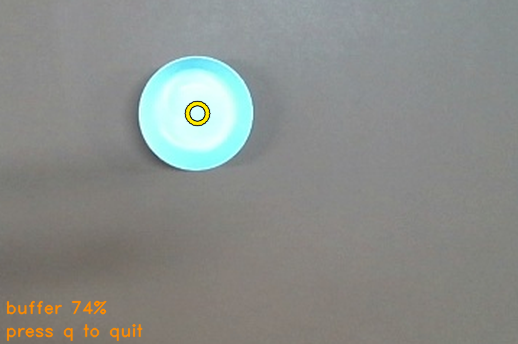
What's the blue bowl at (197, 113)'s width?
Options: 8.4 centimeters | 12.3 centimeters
12.3 centimeters
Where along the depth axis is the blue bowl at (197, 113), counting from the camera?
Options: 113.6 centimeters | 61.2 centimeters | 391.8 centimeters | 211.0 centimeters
61.2 centimeters
